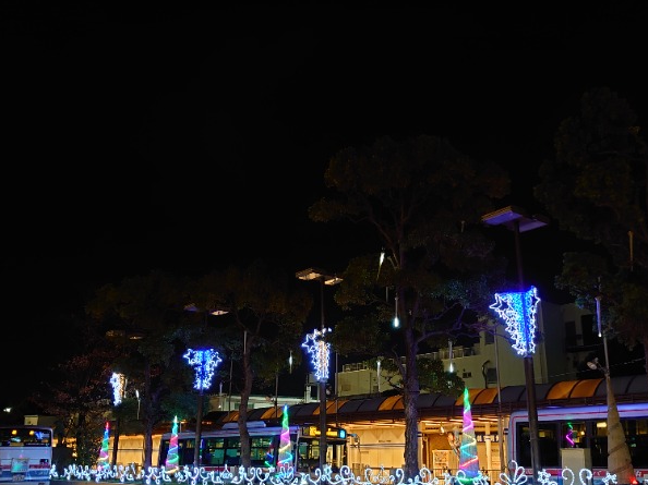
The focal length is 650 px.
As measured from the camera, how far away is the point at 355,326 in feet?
58.7

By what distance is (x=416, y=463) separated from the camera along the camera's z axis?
1772 centimetres

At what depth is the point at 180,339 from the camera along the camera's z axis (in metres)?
28.2

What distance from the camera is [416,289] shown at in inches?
695

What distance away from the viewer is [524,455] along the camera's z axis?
2077 cm

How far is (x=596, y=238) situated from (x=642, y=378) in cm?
957

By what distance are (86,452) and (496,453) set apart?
21.5 meters

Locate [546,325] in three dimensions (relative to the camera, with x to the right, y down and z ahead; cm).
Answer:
(1466, 549, 4229)

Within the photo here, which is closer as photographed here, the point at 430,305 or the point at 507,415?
the point at 430,305

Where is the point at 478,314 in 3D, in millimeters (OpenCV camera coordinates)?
(4377, 2046, 18274)

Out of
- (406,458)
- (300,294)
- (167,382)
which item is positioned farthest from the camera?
(167,382)

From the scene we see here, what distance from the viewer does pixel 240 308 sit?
995 inches

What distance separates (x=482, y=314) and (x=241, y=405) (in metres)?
10.4

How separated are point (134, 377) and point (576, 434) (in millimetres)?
19830

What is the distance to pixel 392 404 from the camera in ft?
103

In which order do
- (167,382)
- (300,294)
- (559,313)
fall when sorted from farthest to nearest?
(559,313) > (167,382) > (300,294)

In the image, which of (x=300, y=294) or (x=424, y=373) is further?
(x=300, y=294)

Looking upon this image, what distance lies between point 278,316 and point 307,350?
1973 mm

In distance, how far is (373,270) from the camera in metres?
18.1

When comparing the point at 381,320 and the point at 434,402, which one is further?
the point at 434,402

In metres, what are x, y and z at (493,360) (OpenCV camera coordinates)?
(11.66, 8.11, 44.19)

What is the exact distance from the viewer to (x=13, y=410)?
76.8 m

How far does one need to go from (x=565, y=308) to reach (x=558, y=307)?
52 centimetres
